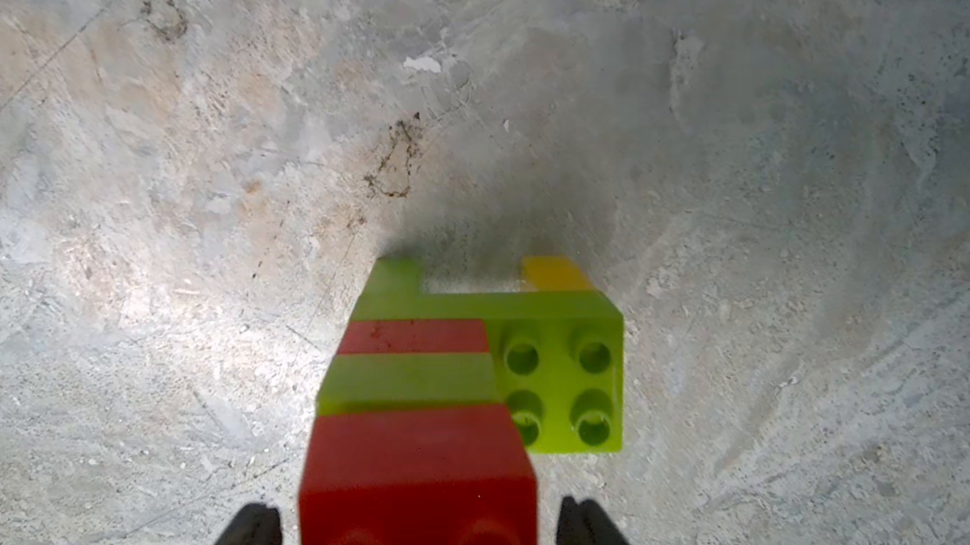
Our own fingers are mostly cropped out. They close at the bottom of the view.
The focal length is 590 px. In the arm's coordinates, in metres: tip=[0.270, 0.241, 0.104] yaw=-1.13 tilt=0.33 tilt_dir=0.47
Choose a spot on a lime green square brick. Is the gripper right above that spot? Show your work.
Lime green square brick: at (557, 331)
Spot straight below the gripper: (412, 534)
Offset right in the picture: about 0.033 m
Offset up in the picture: about 0.018 m
Picture right, in the arm's axes = (cos(yaw), sin(yaw)) = (cos(-1.13), sin(-1.13)) = (0.427, -0.904)
Picture up, in the arm's axes = (-sin(yaw), cos(yaw)) = (0.904, 0.427)
Move = offset right * picture right + offset up * picture up = 0.033 * (0.427, -0.904) + 0.018 * (0.904, 0.427) = (0.030, -0.022) m
New position = tip + move = (0.270, 0.241) + (0.030, -0.022) = (0.300, 0.219) m
Distance to move = sqrt(0.030^2 + (-0.022)^2) = 0.037 m
Lined up (within 0.02 m)? 0.037 >= 0.02, so no
